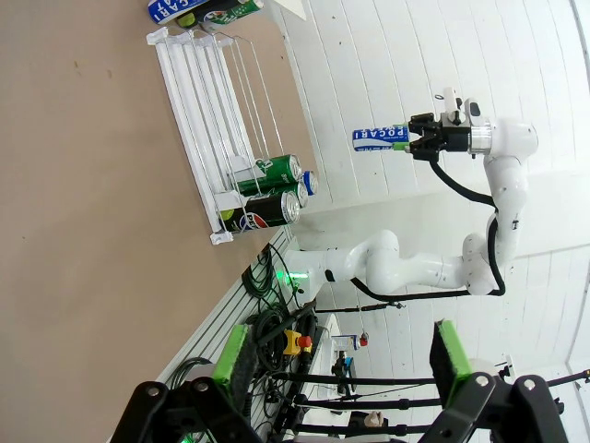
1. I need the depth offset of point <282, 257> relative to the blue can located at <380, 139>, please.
about 0.412 meters
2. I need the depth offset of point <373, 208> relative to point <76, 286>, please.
about 1.750 meters
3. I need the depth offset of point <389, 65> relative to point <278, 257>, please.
about 0.642 meters
